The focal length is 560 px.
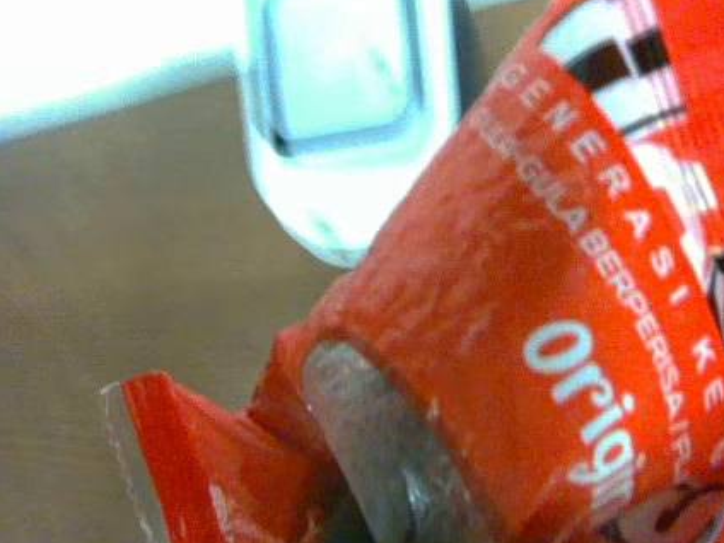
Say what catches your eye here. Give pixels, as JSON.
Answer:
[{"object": "red packet", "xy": [656, 299]}]

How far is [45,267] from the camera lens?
40.0 centimetres

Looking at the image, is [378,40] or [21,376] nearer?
[378,40]

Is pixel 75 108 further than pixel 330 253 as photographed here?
Yes

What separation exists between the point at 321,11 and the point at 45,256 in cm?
28.5

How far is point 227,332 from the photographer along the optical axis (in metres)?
0.312

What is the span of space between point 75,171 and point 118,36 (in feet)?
0.336

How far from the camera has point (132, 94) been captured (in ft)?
1.311

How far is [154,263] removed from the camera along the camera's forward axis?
35.1 cm

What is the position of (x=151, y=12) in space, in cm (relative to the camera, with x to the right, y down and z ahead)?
(-12.1, -15.0, 33.4)

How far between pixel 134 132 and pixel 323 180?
0.220m

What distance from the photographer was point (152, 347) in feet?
1.102

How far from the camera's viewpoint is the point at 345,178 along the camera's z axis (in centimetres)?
22.1

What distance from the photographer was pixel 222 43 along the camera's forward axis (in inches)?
14.06

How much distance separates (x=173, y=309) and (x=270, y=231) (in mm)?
76

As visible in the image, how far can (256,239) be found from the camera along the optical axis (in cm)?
31.7

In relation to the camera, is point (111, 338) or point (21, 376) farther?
point (21, 376)

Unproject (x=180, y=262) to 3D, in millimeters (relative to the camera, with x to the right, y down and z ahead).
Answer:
(-106, -6, 342)
